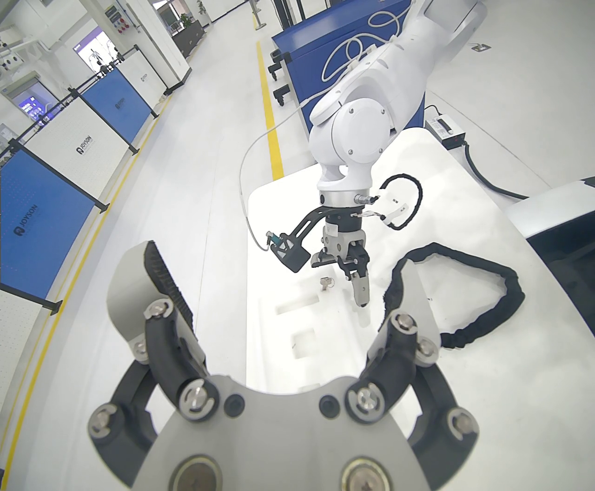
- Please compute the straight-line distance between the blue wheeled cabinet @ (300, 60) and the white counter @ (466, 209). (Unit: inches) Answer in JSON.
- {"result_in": 35.5}
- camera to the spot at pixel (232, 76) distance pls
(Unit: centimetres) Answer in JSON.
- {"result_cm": 387.5}
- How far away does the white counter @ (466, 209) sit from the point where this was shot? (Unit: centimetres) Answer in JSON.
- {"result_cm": 46.9}
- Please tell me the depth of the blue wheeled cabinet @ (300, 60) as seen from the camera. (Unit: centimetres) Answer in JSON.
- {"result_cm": 91.0}
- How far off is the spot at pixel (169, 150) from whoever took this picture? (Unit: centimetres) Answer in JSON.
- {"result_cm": 310.5}
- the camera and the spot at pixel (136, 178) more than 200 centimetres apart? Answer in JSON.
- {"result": true}
